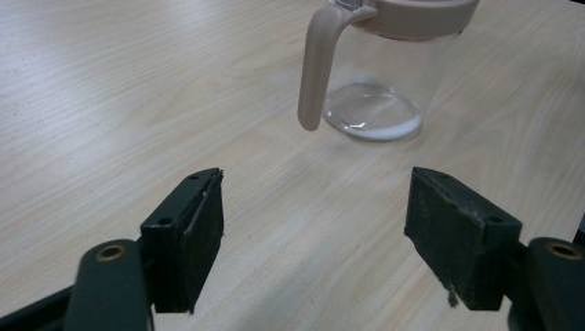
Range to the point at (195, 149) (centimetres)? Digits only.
20.0
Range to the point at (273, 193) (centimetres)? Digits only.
18.0
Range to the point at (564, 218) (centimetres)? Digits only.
17.5
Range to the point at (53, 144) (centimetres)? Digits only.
19.8
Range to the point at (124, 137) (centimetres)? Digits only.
20.5
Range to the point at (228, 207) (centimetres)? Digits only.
17.2
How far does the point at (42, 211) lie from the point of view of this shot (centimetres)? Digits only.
16.5
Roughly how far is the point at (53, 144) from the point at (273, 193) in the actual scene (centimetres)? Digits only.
15.2
